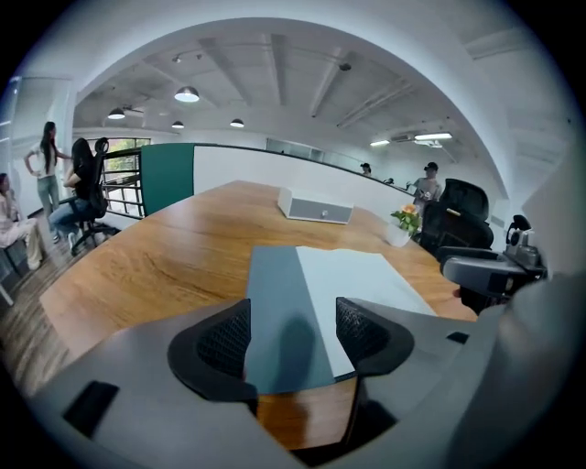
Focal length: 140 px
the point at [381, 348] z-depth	43 millimeters
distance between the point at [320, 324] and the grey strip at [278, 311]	48 millimeters
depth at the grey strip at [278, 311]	145 millimeters
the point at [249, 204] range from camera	474 millimeters
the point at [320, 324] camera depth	135 millimeters
